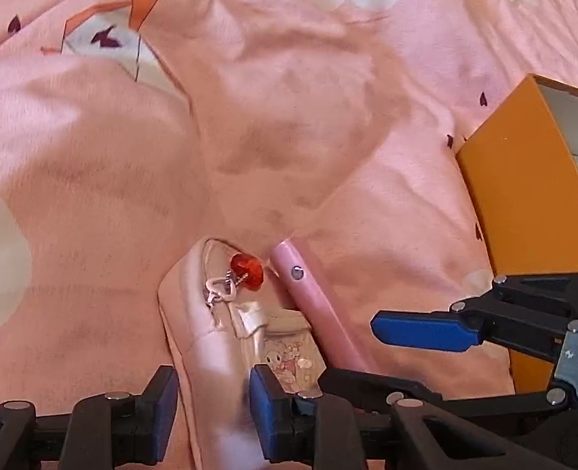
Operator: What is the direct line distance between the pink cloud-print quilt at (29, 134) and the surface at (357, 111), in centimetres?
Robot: 24.9 cm.
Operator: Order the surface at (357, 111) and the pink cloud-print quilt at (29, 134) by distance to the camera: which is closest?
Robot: The pink cloud-print quilt at (29, 134).
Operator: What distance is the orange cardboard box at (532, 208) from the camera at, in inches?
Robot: 12.2 in.
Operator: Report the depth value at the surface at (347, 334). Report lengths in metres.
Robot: 0.222 m.
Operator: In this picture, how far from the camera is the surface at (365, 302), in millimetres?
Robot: 297 mm.
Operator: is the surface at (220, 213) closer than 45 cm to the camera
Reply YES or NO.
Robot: YES.
